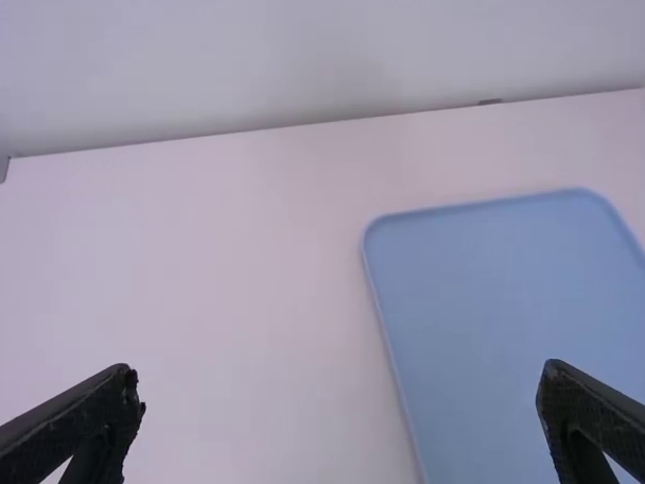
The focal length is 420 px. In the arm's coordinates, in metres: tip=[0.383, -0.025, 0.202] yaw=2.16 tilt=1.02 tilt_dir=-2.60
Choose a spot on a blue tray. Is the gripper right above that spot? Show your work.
Blue tray: at (493, 288)
Spot straight below the gripper: (316, 460)
Gap right in the image ≈ 0.159 m
Gap up in the image ≈ 0.138 m
Image right, in the arm's axes = (cos(yaw), sin(yaw)) = (cos(2.16), sin(2.16)) = (-0.556, 0.831)
Image up, in the arm's axes = (-sin(yaw), cos(yaw)) = (-0.831, -0.556)
Move = gap right × image right + gap up × image up = 0.159 × (-0.556, 0.831) + 0.138 × (-0.831, -0.556) = (-0.203, 0.055) m
Goal = tip + move = (0.383, -0.025) + (-0.203, 0.055) = (0.180, 0.030) m
Length of the move = √((-0.203)² + 0.055²) = 0.210 m
Lined up (within 0.02 m)? 0.210 ≥ 0.02, so no
